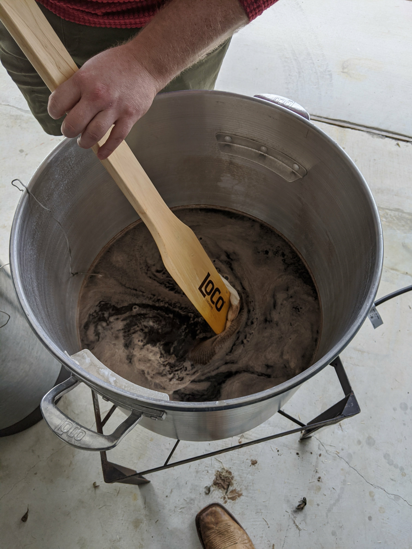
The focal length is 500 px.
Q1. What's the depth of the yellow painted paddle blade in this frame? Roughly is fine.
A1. 72 cm from the camera.

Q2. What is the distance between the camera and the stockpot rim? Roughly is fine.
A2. That's 49 cm.

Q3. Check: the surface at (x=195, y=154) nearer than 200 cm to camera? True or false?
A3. true

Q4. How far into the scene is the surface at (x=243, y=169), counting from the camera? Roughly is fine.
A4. The depth is 81 cm.

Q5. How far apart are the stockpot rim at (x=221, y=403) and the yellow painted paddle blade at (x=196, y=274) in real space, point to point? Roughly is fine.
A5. Best guess: 26 cm.

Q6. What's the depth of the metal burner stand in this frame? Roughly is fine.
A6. 75 cm.

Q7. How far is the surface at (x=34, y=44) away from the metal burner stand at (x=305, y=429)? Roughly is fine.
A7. Roughly 62 cm.

